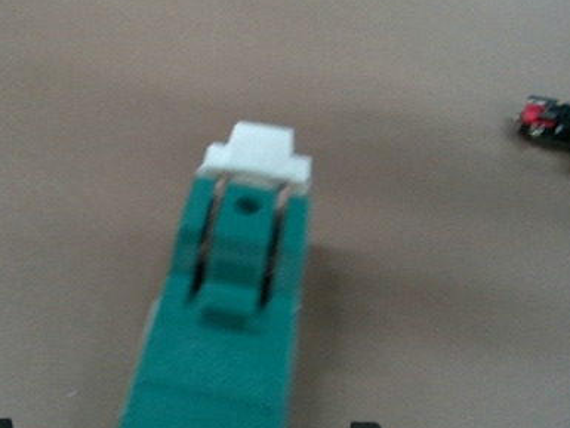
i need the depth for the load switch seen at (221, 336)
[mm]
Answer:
Somewhere near 171 mm.
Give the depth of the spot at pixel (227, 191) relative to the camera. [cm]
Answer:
About 19.5 cm.
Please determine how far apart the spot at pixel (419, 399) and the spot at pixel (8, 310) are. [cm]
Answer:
approx 15.1 cm
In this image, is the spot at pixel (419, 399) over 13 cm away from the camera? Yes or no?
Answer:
yes
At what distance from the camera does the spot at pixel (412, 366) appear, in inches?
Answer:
Around 8.5 in.
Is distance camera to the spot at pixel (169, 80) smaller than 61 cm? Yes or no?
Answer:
yes
